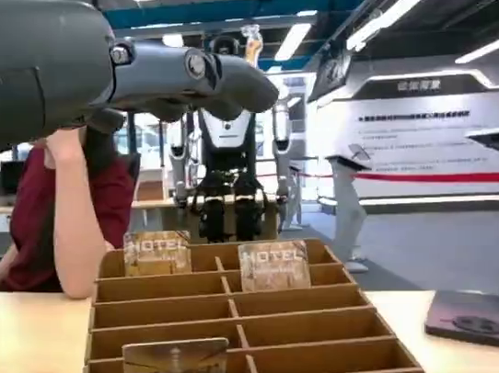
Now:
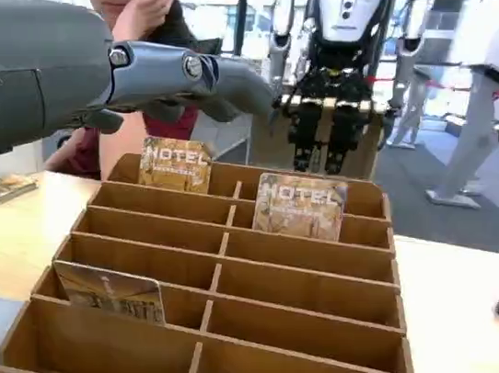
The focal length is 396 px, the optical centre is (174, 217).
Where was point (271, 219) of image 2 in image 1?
[256, 281]
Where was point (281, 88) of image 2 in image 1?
[184, 191]
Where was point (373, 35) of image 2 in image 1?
[251, 140]
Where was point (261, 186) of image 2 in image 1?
[241, 255]
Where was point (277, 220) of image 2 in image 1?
[261, 280]
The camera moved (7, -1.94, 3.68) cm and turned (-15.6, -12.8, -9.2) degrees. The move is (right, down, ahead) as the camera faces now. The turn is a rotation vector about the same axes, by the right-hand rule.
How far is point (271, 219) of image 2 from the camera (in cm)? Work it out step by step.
Match in image 1: (256, 281)
Lens distortion: small
Without the rotation = (256, 281) rotated by (15.6, 12.8, 9.2) degrees = (350, 194)
Shift in x = 350 - 271 = 79 px
Pixels from centre = 350 - 174 = 176 px
Depth = (focal length · move right - pixels from centre · move ahead) / shift = (396 · 7 - 176 · 3.68) / 79 = (2772 - 647.68) / 79 = 2124.32 / 79 = 26.9 cm
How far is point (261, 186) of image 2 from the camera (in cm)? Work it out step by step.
Match in image 1: (241, 255)
Lens distortion: small
Without the rotation = (241, 255) rotated by (15.6, 12.8, 9.2) degrees = (340, 164)
Shift in x = 340 - 261 = 79 px
Pixels from centre = 340 - 174 = 166 px
Depth = (focal length · move right - pixels from centre · move ahead) / shift = (396 · 7 - 166 · 3.68) / 79 = (2772 - 610.88) / 79 = 2161.12 / 79 = 27.4 cm
